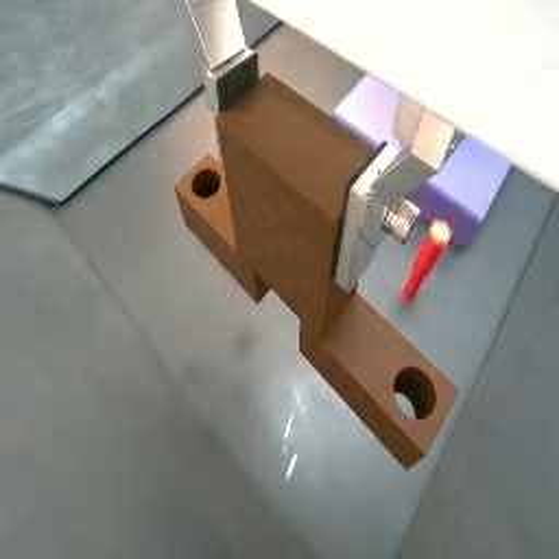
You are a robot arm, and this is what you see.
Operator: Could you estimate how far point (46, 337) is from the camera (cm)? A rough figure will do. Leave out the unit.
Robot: 33
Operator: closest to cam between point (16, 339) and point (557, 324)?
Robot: point (16, 339)
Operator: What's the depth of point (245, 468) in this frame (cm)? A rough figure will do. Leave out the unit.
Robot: 35
